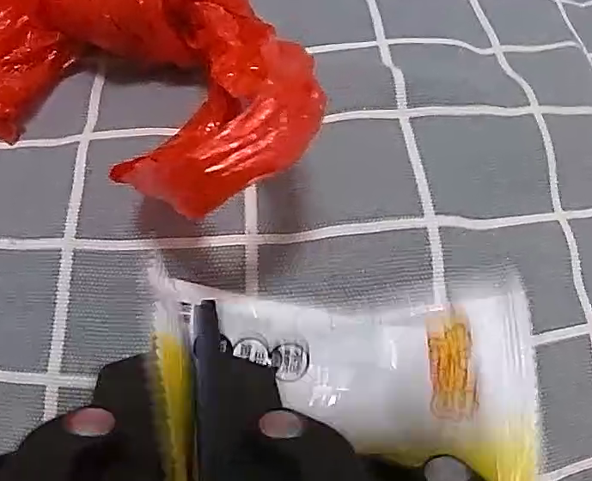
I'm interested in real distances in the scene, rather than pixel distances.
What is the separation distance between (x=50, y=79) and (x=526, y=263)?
15.9 centimetres

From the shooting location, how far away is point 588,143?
167mm

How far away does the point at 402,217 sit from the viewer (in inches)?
5.69

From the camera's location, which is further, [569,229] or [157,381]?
[569,229]

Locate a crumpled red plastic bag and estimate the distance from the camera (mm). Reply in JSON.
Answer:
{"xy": [109, 17], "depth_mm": 138}

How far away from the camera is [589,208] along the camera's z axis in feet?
0.507

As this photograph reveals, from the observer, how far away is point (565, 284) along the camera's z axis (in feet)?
0.464

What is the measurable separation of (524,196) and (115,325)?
12.3cm

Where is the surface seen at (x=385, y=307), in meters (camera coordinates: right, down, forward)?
(0.023, 0.017, 0.133)

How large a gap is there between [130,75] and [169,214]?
5.8 centimetres

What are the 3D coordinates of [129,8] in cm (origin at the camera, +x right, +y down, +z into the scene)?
(-4.6, -6.7, 13.6)

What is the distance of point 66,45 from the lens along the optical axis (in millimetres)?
151

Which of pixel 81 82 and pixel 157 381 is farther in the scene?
pixel 81 82

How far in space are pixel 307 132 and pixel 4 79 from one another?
0.350ft

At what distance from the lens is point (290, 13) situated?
184 millimetres

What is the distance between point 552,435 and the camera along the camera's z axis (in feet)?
0.399

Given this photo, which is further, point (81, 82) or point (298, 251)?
point (81, 82)

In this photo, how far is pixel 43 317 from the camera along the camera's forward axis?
12.5cm
